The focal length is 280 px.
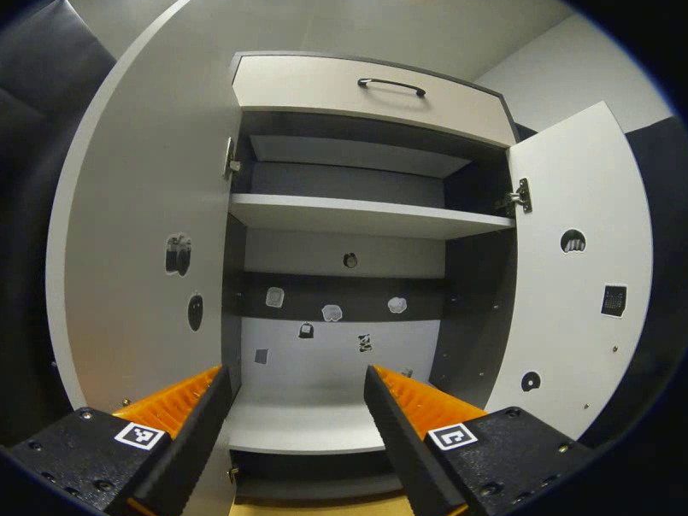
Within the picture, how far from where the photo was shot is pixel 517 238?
0.38 metres

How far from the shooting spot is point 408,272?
60.7cm

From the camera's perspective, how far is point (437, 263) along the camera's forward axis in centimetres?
61.6

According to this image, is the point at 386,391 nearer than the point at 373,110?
Yes

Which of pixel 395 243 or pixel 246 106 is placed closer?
pixel 246 106

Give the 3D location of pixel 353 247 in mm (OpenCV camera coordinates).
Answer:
(21, -26, 593)

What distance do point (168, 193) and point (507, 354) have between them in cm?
51.7

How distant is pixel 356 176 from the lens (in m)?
0.60

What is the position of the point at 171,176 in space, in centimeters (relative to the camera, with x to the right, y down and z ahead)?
(-13.0, -7.1, 16.9)

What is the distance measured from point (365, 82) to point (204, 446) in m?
0.48

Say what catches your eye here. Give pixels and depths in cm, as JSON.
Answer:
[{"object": "handle", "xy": [394, 85], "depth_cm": 34.6}, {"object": "cabinet", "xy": [351, 215], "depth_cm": 41.1}]

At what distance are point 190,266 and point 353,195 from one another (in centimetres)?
44.7

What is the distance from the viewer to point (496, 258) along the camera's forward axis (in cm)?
43.6

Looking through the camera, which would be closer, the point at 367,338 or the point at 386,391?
the point at 386,391

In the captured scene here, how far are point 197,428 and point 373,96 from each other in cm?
45.5

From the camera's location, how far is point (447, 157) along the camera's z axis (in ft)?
1.63

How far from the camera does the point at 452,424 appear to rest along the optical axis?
0.08 meters

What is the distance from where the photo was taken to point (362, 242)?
0.60m
